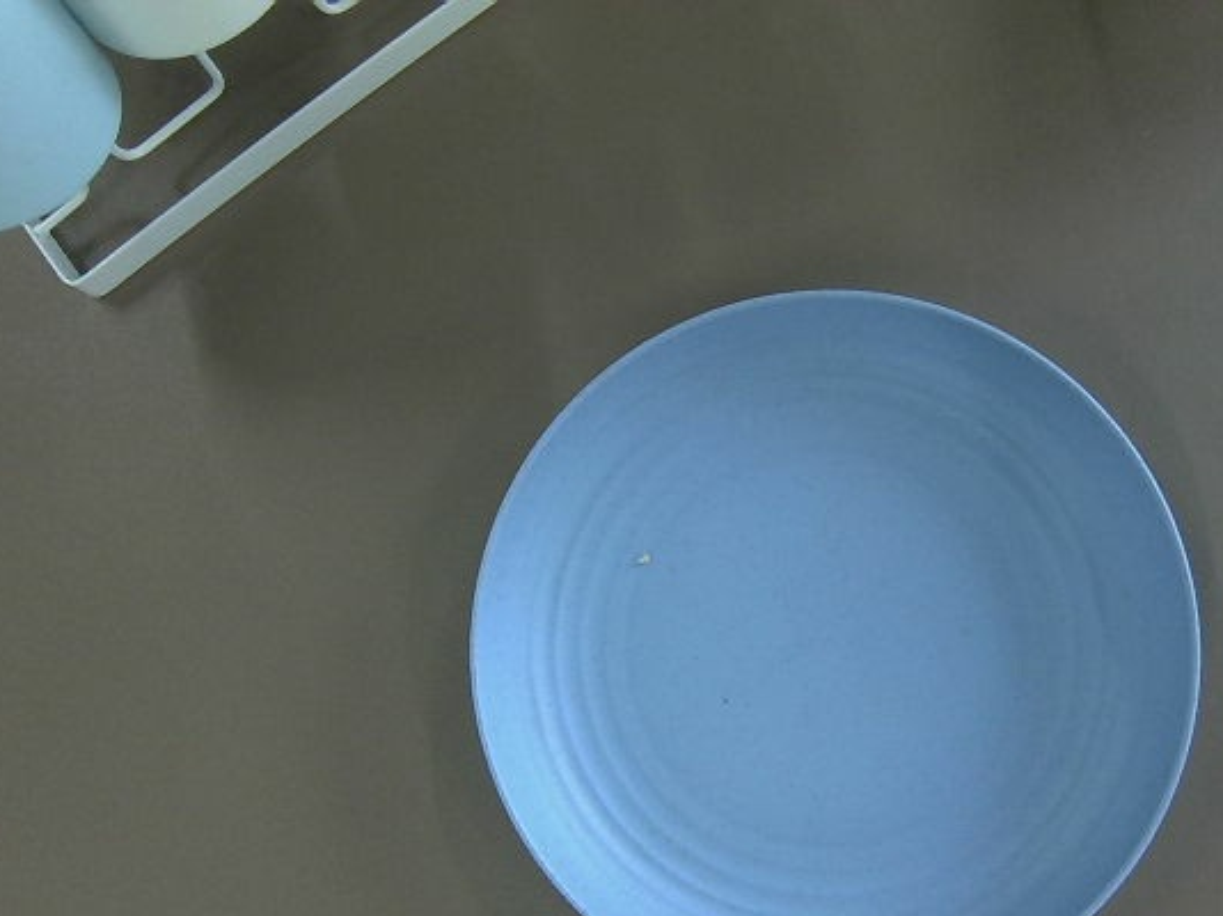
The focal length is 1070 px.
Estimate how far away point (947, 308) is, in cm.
36.4
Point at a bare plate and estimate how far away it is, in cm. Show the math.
Position in the image: (834, 653)
Opposite edges: (470, 654), (1201, 654)
Size in the image = 1201 - 470 = 731 px
Real size ≈ 23.0 cm
Distance = focal length × real size / size in the image = 1070 × 23.0 / 731 = 33.7 cm
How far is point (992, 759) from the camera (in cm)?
34.8
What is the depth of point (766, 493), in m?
0.360
